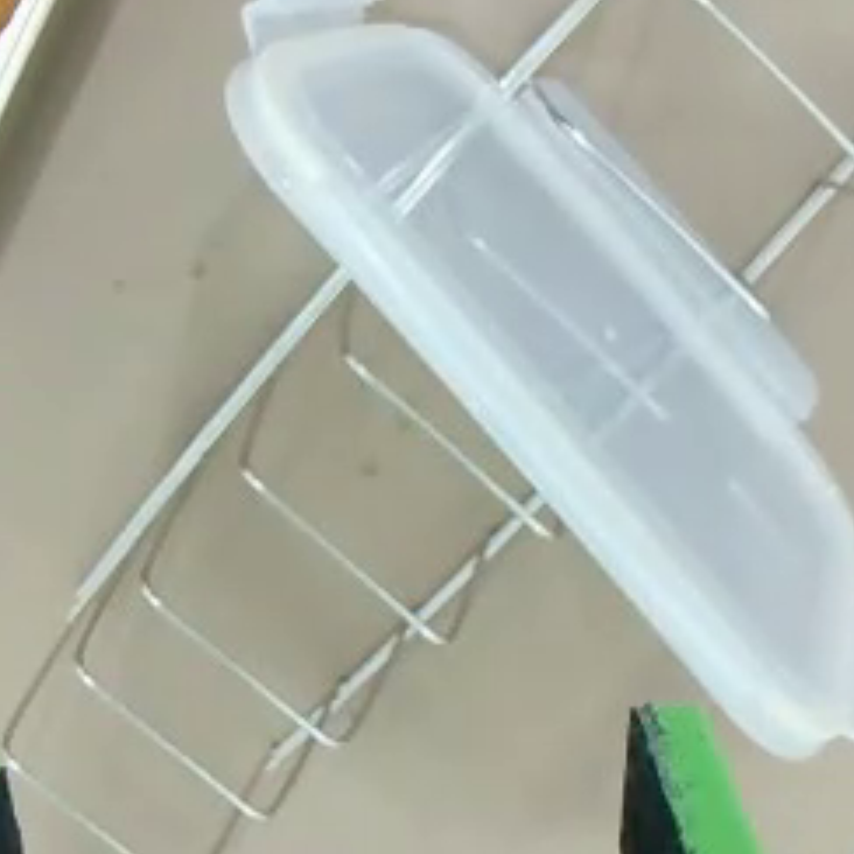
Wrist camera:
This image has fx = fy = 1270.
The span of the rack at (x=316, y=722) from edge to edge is 0.104m.
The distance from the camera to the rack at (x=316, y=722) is 0.430m.
